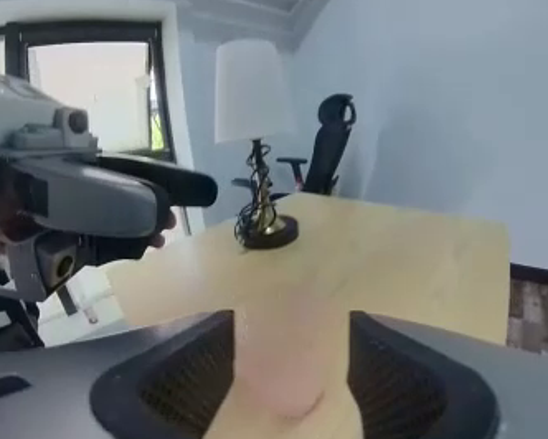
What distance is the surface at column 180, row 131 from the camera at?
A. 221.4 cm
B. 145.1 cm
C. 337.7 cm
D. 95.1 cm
B. 145.1 cm
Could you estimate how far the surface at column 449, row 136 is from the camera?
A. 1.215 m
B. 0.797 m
A. 1.215 m
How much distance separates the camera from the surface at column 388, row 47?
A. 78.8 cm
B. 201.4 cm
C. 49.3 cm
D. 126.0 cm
D. 126.0 cm
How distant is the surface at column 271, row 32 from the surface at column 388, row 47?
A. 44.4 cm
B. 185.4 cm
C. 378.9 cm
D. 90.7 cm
D. 90.7 cm
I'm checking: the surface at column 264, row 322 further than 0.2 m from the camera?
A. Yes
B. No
A. Yes
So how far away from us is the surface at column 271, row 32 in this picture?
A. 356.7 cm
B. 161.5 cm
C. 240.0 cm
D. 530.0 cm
B. 161.5 cm
